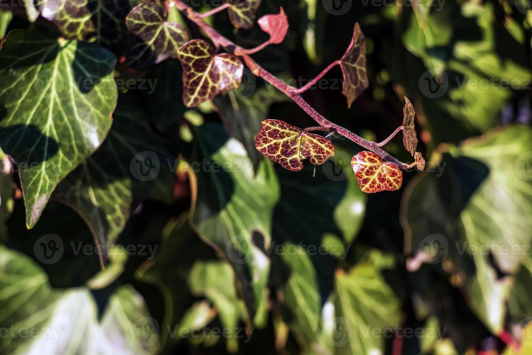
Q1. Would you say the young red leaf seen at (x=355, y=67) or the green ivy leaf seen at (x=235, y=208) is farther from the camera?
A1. green ivy leaf

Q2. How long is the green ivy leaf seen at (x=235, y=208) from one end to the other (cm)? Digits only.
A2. 7.0

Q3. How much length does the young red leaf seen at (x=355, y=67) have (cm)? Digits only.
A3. 2.6

